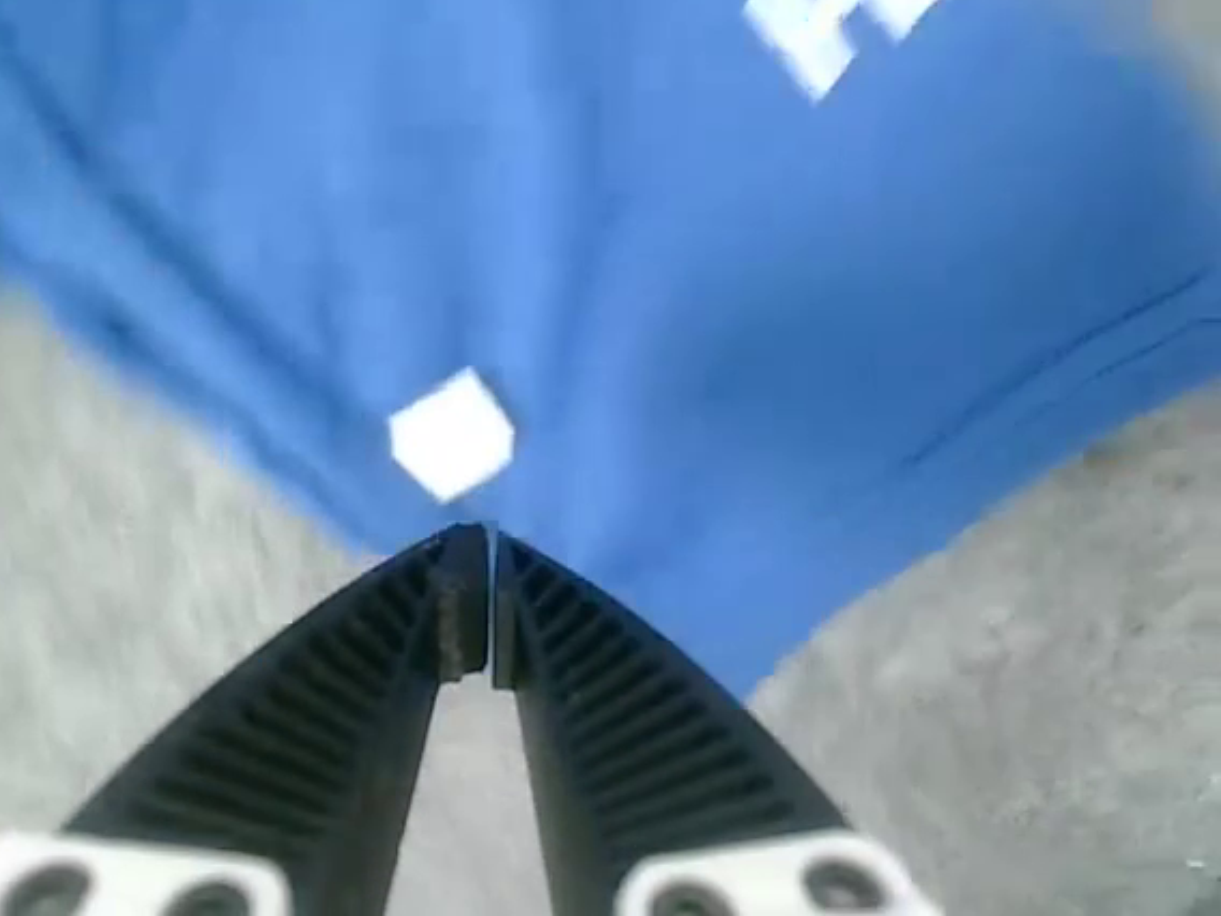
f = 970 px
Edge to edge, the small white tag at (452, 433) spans 2.1 cm.
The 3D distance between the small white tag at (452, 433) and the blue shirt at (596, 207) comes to 4.7 cm.
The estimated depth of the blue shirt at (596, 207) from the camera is 15.9 cm.
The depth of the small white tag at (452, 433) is 17.3 cm.
